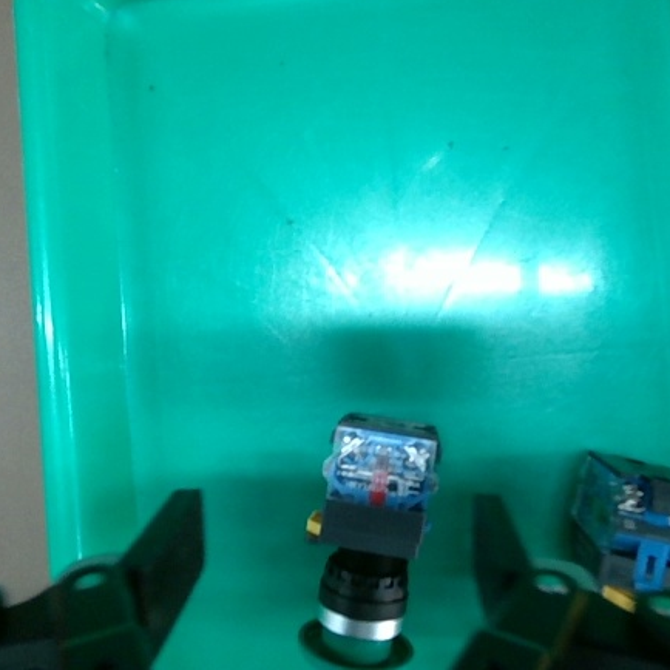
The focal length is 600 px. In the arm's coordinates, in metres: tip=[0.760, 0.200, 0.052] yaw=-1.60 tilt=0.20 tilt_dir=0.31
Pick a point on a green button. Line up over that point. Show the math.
Green button: at (375, 548)
Going straight down, the gripper lands at: (353, 495)
Gap right in the picture ≈ 0.006 m
Gap up in the picture ≈ -0.017 m
Picture right, in the arm's axes = (cos(yaw), sin(yaw)) = (cos(-1.60), sin(-1.60)) = (-0.029, -1.000)
Picture up, in the arm's axes = (-sin(yaw), cos(yaw)) = (1.000, -0.029)
Move = gap right * picture right + gap up * picture up = 0.006 * (-0.029, -1.000) + (-0.017) * (1.000, -0.029) = (-0.017, -0.006) m
New position = tip + move = (0.760, 0.200) + (-0.017, -0.006) = (0.743, 0.194) m
Distance to move = sqrt((-0.017)^2 + (-0.006)^2) = 0.018 m
Lined up to begin with (within 0.02 m)? 0.018 < 0.02, so yes
